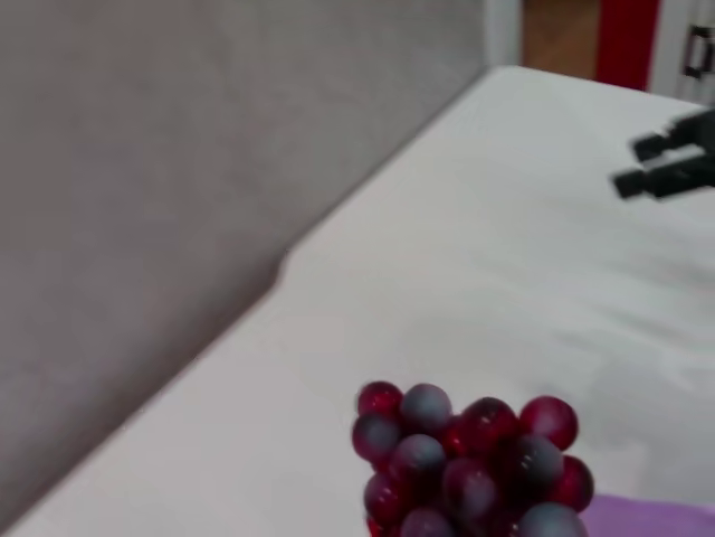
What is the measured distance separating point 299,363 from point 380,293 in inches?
4.47

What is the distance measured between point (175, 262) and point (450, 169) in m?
0.359

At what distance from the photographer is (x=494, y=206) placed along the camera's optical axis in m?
0.769

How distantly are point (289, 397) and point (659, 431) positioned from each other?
1.032 ft

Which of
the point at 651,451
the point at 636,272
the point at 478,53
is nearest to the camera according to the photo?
the point at 651,451

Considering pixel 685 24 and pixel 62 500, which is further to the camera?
pixel 685 24

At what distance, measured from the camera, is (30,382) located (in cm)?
58.3

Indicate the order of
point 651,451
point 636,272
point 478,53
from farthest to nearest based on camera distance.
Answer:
1. point 478,53
2. point 636,272
3. point 651,451

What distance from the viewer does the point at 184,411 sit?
647 millimetres

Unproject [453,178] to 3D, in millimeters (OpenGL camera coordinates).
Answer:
(124, 112, -819)

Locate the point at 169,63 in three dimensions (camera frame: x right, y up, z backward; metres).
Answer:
(-0.150, 0.173, -0.569)

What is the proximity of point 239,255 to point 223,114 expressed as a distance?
6.04 inches

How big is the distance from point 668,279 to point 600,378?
0.447 feet

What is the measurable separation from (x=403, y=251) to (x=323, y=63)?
21.5 centimetres

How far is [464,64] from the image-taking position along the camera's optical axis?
2.936 ft

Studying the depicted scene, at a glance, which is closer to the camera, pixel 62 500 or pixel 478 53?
pixel 62 500

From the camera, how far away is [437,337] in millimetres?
652

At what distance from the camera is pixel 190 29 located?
57.3 cm

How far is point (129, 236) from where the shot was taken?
23.77 inches

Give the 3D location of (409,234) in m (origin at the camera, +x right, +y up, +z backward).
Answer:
(0.067, 0.042, -0.762)

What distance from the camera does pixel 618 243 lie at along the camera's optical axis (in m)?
0.694

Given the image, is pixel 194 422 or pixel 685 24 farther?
pixel 685 24

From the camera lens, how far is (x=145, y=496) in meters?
0.591
